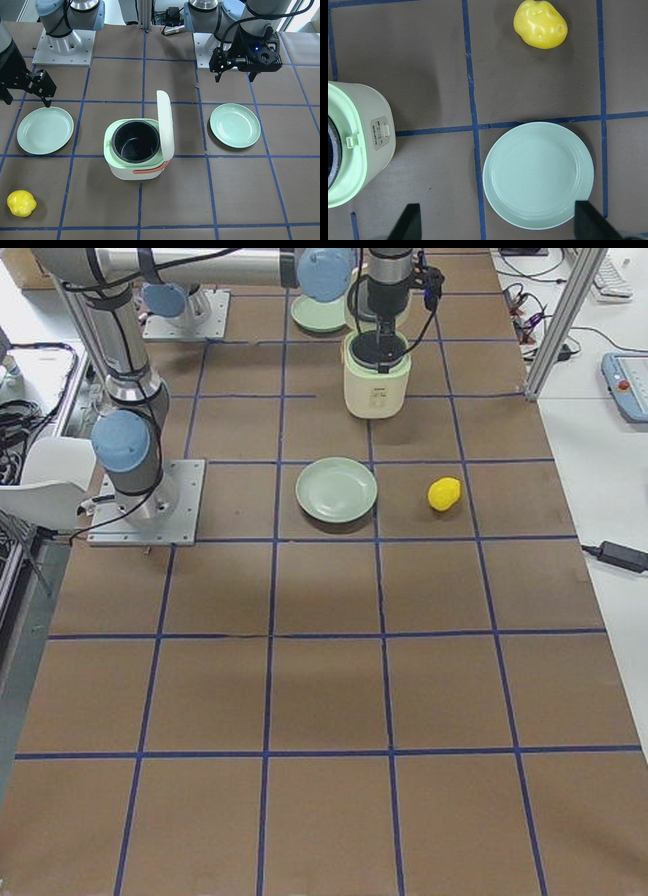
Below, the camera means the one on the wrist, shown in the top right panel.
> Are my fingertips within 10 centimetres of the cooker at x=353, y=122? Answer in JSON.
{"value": false}
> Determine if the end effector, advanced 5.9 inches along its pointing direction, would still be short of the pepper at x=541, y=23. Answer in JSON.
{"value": true}
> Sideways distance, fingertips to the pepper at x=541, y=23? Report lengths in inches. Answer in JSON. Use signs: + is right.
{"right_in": 3.6}
